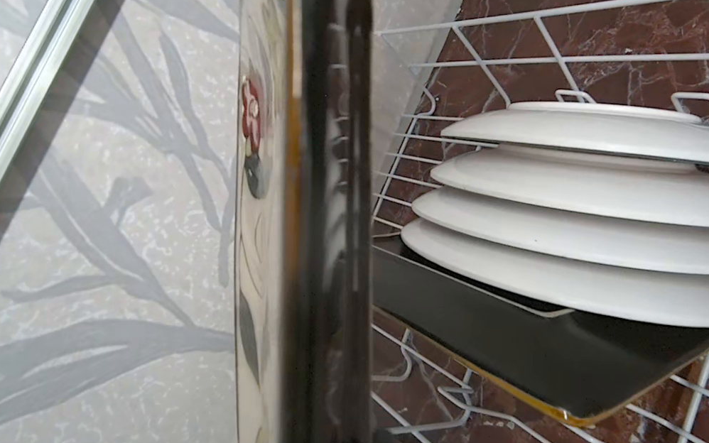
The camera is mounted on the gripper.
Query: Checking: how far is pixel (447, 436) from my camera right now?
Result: Roughly 437 mm
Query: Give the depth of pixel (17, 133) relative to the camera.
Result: Roughly 383 mm
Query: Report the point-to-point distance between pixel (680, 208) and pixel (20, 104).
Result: Roughly 466 mm
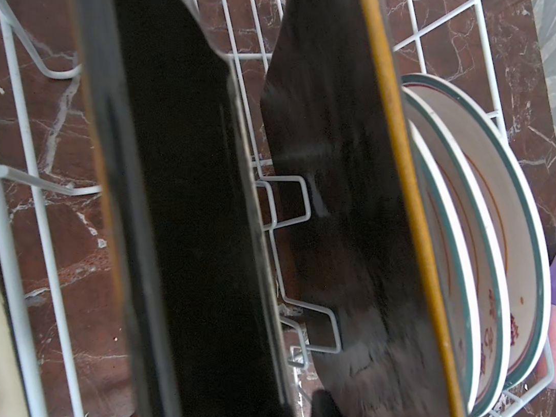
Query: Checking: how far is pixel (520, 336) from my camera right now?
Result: Roughly 157 mm
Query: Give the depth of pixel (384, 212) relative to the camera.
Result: Roughly 87 mm
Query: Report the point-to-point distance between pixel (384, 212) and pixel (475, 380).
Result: Roughly 94 mm
